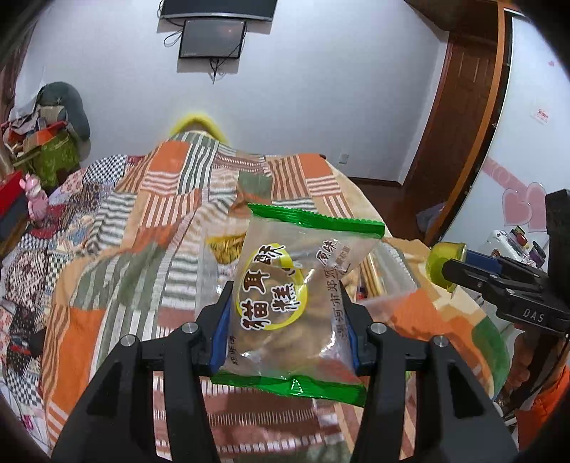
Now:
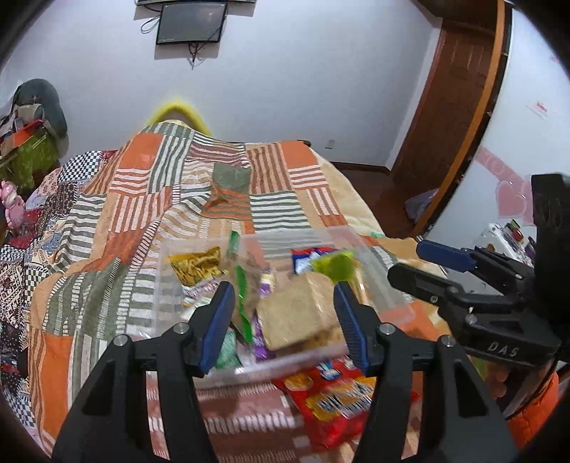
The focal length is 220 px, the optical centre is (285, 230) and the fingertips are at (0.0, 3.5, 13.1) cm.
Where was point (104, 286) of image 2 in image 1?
[141, 264]
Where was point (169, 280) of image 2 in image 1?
[203, 263]
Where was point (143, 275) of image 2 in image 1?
[178, 258]
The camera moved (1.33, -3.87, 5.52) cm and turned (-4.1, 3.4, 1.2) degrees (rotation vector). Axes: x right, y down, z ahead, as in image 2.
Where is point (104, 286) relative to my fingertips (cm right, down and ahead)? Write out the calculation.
In image 1: (141, 264)
Lens distortion: too large to triangulate
Depth by eye ≈ 21.9 cm
Right of the camera ≈ -25.2 cm
Down from the camera ≈ 7.7 cm
From the fingertips = (right, down, depth) - fingertips = (-25.2, 7.7, 21.9) - (0.0, 3.5, 13.1) = (-25.2, 4.2, 8.8) cm
Between the fingers? no
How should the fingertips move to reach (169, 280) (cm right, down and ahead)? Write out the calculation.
In image 1: (203, 263)
Lens distortion: too large to triangulate
Depth by eye ≈ 22.0 cm
Right of the camera ≈ -13.2 cm
Down from the camera ≈ 5.7 cm
From the fingertips = (right, down, depth) - fingertips = (-13.2, 5.7, 22.0) - (0.0, 3.5, 13.1) = (-13.2, 2.2, 8.9) cm
Between the fingers? no
